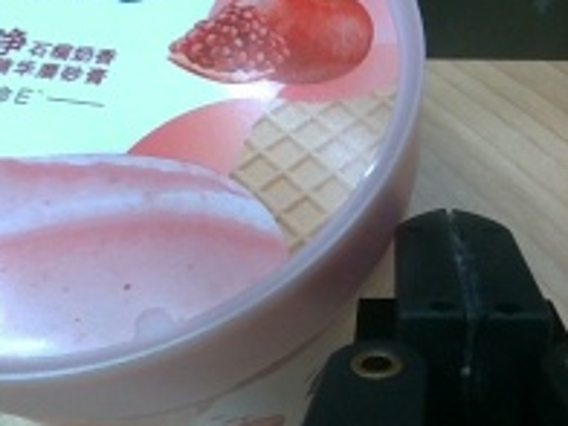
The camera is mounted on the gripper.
Guess how far pixel (537, 21) is from the lens. I need it in millimeters. Approx. 163 millimetres.
Compute the depth of the pink round Dove tub @ (82, 134) in camera coordinates. I need it in millimeters. Approx. 88 millimetres.
how far away is pixel (441, 314) from the camera in this shot
I need it in millimeters. Approx. 75 millimetres.
i need the depth for pixel (33, 108)
I need it in millimeters. Approx. 91 millimetres.
What distance is there between pixel (285, 146) and the pink round Dove tub @ (82, 134)? I need it in millimeters. Approx. 27 millimetres.
